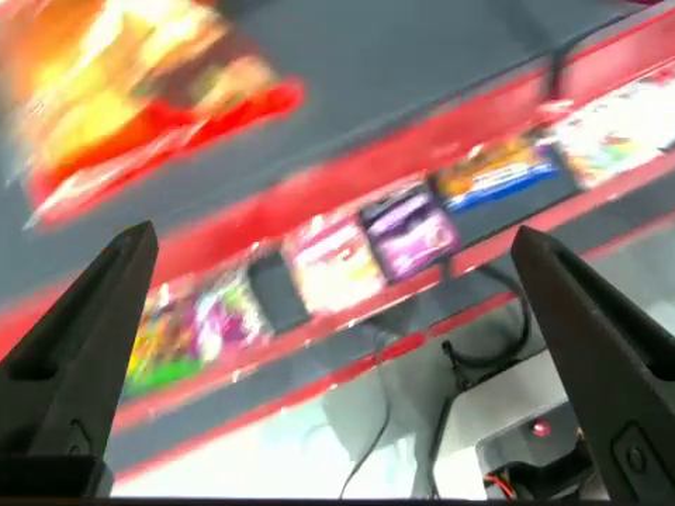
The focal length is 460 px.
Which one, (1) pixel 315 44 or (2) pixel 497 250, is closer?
(1) pixel 315 44

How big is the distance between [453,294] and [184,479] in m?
0.776

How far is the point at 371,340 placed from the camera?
3.461ft

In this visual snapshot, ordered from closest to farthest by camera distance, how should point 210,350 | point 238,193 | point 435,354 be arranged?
point 238,193 < point 210,350 < point 435,354

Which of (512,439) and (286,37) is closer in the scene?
(286,37)

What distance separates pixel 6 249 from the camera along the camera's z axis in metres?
0.291

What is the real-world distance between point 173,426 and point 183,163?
2.989ft

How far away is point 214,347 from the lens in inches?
25.94

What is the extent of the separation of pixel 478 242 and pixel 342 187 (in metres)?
0.454

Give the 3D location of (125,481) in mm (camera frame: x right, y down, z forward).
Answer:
(-497, 538, 1043)

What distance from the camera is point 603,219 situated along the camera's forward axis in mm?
1138

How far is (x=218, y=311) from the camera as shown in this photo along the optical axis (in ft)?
2.185

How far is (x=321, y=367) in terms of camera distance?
1.053 m

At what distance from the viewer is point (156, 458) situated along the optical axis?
3.384ft

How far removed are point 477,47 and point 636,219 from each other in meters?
1.020

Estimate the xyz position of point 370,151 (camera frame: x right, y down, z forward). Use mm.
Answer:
(21, -64, 297)

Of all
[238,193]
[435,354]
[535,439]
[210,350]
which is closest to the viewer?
[238,193]

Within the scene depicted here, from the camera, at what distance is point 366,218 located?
711 mm

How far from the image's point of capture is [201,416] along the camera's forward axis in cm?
103.9

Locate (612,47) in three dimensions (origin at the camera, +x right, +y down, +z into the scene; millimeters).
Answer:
(175, -132, 311)

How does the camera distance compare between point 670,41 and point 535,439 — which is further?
point 535,439

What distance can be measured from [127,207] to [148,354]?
0.429 m

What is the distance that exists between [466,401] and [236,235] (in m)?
0.774
